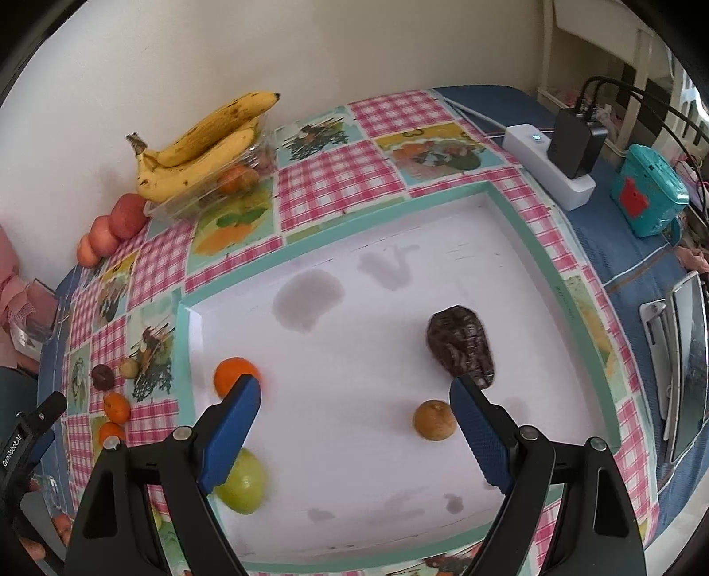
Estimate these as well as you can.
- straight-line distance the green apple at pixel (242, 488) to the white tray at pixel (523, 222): 10.8 inches
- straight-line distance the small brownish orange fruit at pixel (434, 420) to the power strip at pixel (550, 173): 10.2 inches
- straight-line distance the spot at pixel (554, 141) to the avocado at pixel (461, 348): 9.0 inches
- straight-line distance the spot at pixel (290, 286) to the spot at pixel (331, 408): 4.1 inches
